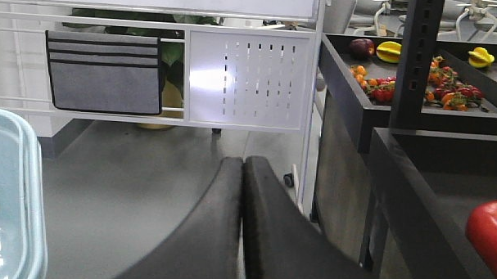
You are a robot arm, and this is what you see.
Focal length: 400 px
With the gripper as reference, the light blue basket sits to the left.
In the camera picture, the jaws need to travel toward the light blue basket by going down.
